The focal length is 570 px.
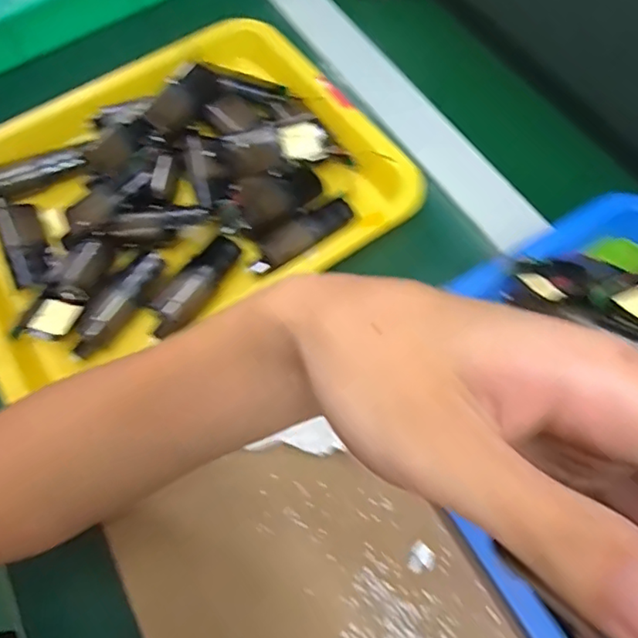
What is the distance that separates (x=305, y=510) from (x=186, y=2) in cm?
51.7

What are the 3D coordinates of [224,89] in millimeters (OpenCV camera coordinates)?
(-81, -196, 467)

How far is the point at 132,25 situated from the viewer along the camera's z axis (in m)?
0.559

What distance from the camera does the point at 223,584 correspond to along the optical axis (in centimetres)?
34.9

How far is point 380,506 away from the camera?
367 mm

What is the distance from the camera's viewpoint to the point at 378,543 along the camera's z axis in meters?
0.359

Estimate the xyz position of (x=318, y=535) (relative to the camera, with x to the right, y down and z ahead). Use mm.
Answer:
(-2, 128, 361)

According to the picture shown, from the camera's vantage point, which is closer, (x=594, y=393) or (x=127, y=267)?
(x=594, y=393)

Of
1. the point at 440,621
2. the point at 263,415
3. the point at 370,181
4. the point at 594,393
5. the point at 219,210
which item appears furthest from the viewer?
the point at 370,181

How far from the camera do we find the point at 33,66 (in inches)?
20.87

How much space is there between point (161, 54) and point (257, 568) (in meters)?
0.417

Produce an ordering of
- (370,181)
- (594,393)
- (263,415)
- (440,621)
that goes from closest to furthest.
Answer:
(594,393) < (263,415) < (440,621) < (370,181)

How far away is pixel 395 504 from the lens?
368mm

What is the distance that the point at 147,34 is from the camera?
1.896 ft

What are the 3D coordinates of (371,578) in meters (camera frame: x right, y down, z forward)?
(0.029, 0.147, 0.352)

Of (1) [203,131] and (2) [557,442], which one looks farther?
(1) [203,131]

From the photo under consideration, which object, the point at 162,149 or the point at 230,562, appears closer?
the point at 230,562

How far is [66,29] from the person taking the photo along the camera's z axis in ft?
1.696

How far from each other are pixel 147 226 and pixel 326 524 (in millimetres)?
231

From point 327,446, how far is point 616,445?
247 mm

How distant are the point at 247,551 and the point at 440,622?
0.114 metres

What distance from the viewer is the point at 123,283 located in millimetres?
400

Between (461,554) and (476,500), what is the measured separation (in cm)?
24.7
